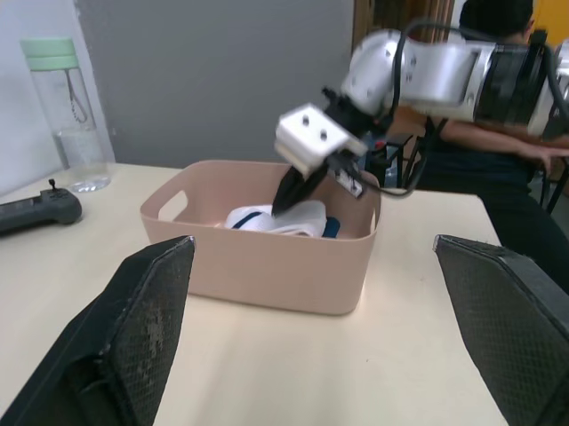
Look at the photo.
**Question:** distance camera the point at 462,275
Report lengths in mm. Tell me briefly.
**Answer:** The distance from the camera to the point at 462,275 is 88mm.

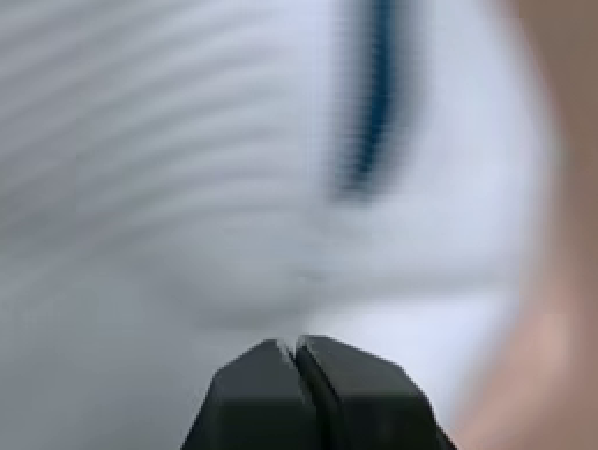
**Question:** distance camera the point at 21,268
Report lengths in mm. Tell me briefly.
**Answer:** The distance from the camera to the point at 21,268 is 98mm.

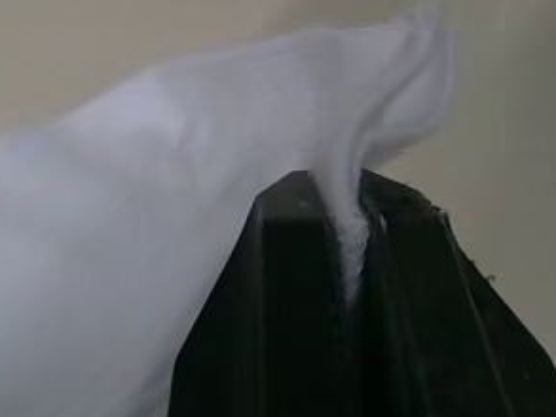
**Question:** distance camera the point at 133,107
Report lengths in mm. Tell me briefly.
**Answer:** The distance from the camera to the point at 133,107 is 123mm.

